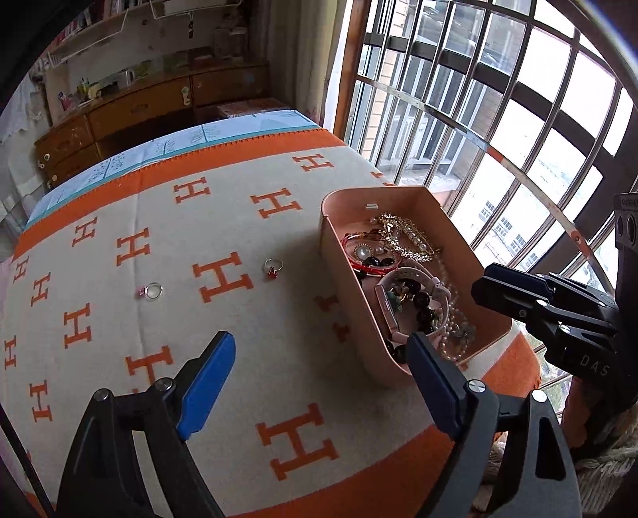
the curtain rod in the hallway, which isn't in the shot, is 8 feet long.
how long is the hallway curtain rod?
8 feet
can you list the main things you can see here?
patterned cloth, box of jewellery, two rings, gripper fingers, barred window, wooden desk
The tray at <339, 286>: less than 100 mm from camera?
No.
So how far away from us is the cream-and-orange H-patterned blanket at <223, 222> in this picture in mm?
245 mm.
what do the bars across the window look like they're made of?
they look like they're made of metal.
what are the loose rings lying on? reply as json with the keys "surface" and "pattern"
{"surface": "cloth-covered table", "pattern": "orange h shapes on cream"}
